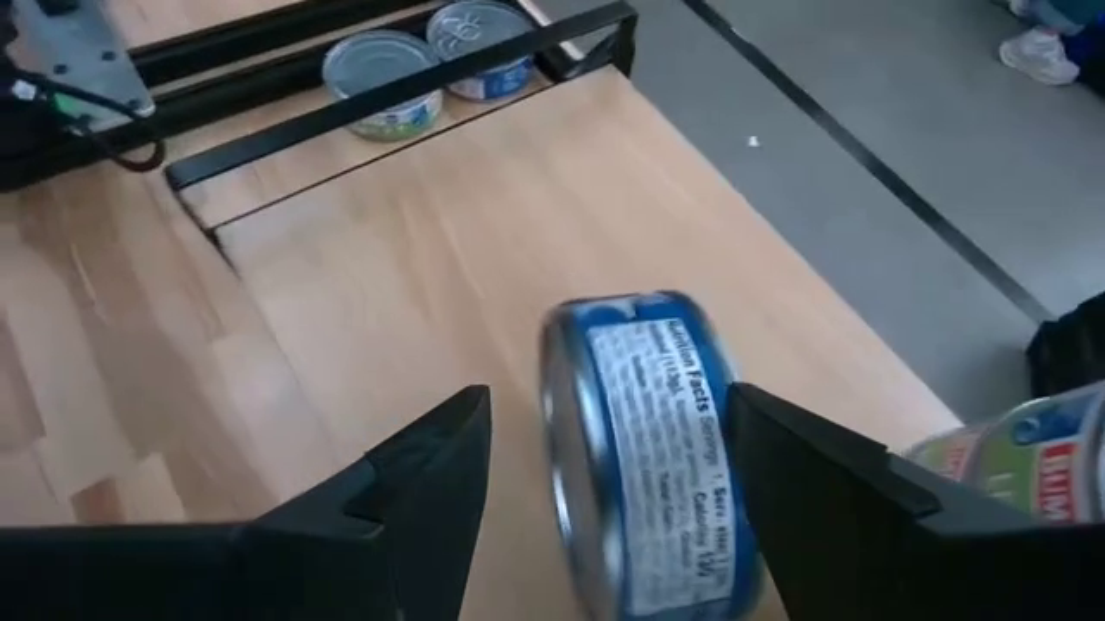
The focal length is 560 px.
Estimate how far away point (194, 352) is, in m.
0.336
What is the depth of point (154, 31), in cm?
45.0
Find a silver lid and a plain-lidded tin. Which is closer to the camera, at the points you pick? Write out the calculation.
Silver lid: at (377, 57), depth ~ 42.3 cm
Plain-lidded tin: at (634, 368), depth ~ 11.7 cm
Depths: 11.7 < 42.3
Closer to the camera: plain-lidded tin
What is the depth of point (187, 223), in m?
0.375
